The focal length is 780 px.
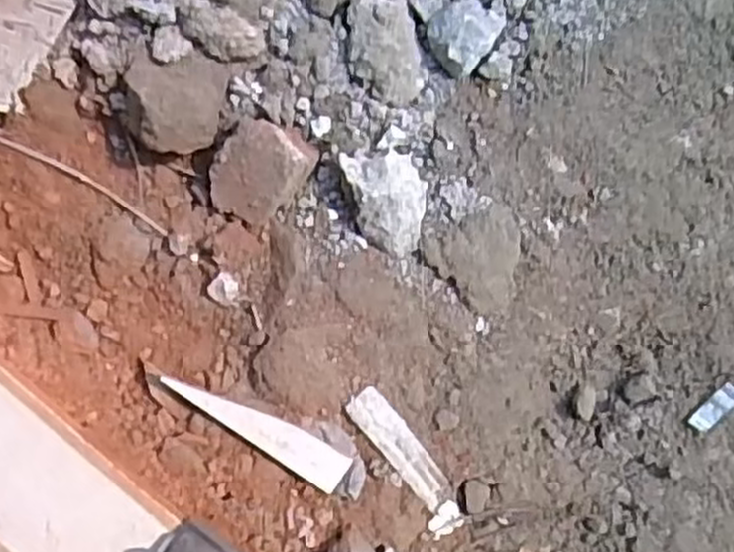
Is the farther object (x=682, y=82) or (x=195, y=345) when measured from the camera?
(x=195, y=345)

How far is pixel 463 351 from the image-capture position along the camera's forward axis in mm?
430

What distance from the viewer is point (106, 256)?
1.480 ft

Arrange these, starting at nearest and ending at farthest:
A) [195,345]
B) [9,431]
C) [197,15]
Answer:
[9,431] < [197,15] < [195,345]

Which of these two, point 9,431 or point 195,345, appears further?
point 195,345

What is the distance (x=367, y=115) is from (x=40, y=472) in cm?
23.8

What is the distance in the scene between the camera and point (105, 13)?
0.422 metres

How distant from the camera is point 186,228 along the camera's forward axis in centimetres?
45.6

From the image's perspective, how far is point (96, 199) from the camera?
46.1 centimetres

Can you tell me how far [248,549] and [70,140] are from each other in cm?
25.5

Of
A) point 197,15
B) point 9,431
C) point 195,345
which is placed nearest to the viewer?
point 9,431

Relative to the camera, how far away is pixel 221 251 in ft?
1.450

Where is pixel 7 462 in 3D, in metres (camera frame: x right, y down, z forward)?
(-0.160, 0.083, 0.349)

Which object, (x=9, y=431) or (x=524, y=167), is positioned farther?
(x=524, y=167)

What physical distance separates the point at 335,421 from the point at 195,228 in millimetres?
137

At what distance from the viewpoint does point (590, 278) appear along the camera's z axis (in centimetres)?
41.9

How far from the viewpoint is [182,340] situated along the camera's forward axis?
46.1 cm

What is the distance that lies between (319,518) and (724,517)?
0.707 feet

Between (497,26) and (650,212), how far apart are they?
127 mm

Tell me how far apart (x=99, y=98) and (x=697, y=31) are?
0.325m

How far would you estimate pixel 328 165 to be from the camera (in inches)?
16.93

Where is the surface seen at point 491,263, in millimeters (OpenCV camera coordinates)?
(66, -7, 416)

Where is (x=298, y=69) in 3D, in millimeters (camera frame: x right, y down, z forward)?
(-37, -112, 424)
